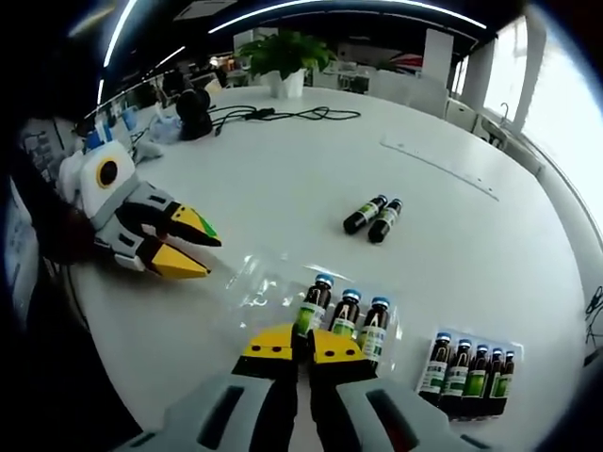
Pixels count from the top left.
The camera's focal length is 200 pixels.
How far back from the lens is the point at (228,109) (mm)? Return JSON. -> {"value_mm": 602}
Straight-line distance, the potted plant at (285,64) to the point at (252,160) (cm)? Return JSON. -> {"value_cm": 52.5}
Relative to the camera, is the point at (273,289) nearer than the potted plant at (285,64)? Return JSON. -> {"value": true}
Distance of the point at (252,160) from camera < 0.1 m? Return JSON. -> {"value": false}
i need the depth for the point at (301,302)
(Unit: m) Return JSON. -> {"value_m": 0.160}
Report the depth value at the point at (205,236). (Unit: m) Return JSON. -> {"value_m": 0.152}
